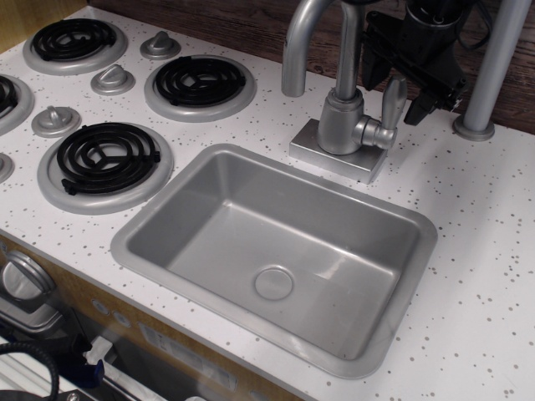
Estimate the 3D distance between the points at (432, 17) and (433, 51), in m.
0.038
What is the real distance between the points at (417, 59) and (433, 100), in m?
0.035
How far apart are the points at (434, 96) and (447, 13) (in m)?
0.068
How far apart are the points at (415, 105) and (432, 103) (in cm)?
1.8
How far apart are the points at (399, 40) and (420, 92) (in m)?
0.044
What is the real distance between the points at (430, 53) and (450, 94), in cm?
3.8
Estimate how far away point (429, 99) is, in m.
0.404
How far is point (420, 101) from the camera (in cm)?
41.3
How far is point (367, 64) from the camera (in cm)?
43.7
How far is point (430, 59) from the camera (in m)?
0.397
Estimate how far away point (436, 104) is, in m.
0.413
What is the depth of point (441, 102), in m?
0.409
